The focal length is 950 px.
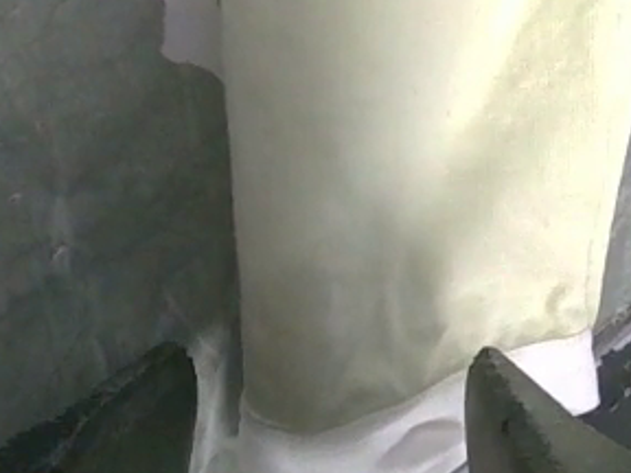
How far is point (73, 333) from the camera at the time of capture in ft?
0.461

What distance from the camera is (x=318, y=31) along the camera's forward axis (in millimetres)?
124

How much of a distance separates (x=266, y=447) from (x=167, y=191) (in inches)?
1.67

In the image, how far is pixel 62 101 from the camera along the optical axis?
0.126 meters

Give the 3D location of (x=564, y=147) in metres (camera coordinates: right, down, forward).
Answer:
(0.042, -0.015, 0.159)

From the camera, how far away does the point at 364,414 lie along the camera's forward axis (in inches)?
5.78

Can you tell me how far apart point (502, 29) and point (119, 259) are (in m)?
0.065

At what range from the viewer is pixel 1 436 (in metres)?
0.140

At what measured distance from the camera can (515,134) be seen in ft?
0.493

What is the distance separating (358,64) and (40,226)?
49 mm

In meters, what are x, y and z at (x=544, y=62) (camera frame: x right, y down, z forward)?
(0.037, -0.028, 0.150)

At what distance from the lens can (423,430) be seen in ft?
0.506

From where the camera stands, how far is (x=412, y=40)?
0.128 metres

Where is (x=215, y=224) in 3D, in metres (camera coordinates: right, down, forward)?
(-0.015, -0.002, 0.147)

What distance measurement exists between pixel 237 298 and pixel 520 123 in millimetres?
54

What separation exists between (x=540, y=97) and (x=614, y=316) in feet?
0.290

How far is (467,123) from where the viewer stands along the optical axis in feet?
0.464

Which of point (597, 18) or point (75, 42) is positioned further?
point (597, 18)

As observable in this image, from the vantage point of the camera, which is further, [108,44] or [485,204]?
[485,204]
